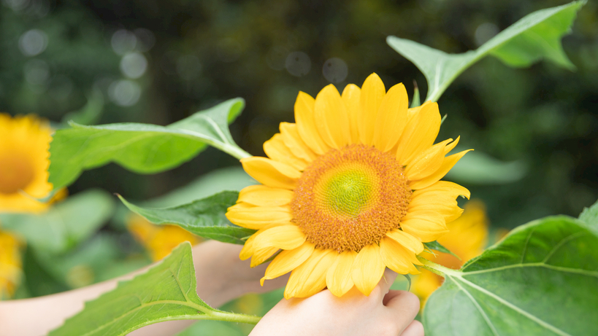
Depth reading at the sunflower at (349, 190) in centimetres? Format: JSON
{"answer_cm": 29.1}

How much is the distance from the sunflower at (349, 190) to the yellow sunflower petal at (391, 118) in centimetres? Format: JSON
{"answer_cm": 3.9}

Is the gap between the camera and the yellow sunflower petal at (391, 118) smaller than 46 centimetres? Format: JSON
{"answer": true}

